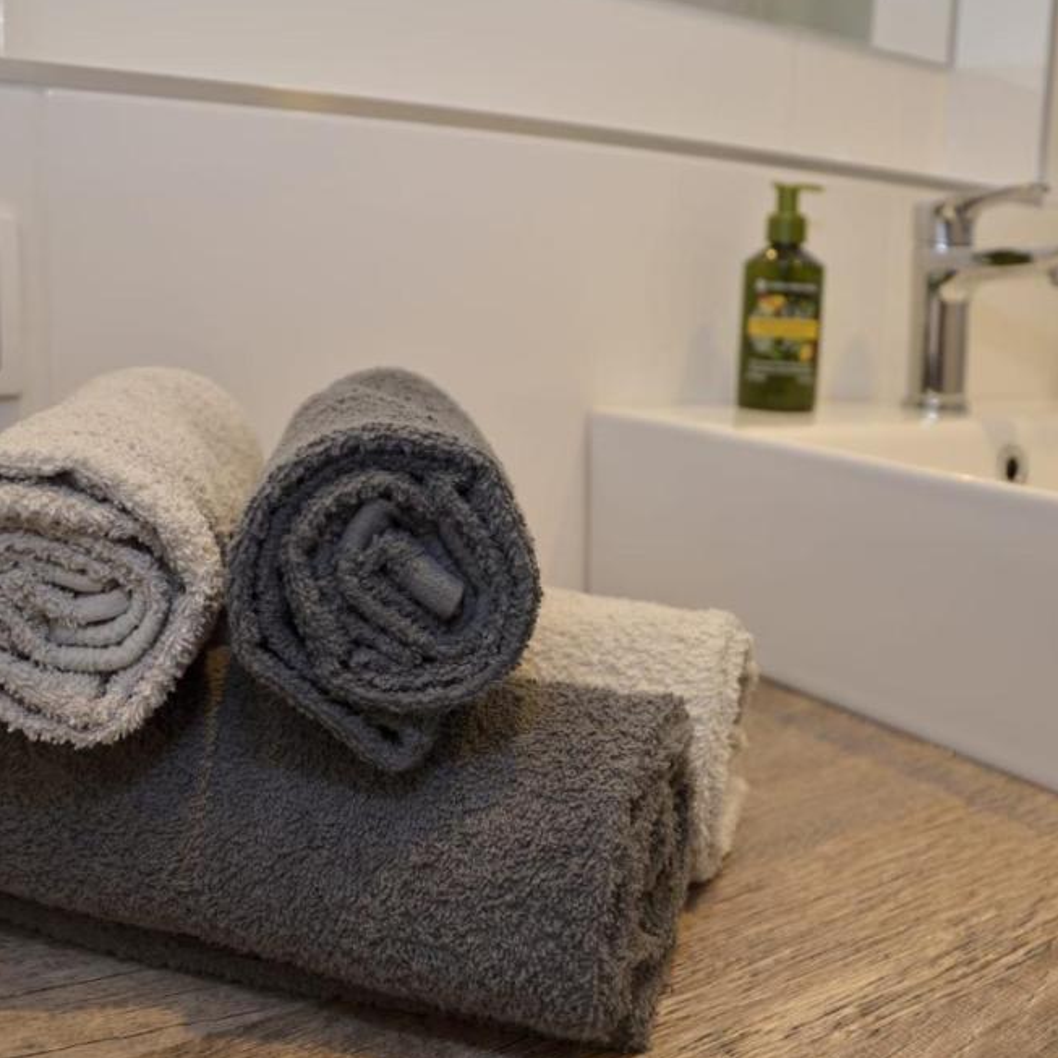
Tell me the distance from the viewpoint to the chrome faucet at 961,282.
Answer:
Estimated at 122.9 centimeters.
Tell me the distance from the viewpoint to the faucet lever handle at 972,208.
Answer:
Estimated at 122.1 centimeters.
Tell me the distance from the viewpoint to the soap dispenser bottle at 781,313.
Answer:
Estimated at 113.1 centimeters.
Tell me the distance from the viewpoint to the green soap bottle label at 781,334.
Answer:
Estimated at 112.9 centimeters.
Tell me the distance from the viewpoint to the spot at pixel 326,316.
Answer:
Estimated at 99.2 centimeters.
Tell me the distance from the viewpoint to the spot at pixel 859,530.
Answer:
Estimated at 94.0 centimeters.
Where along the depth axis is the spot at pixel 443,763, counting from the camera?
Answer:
Roughly 67.3 centimeters.
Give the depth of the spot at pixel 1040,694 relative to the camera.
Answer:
86.9 centimeters, roughly.
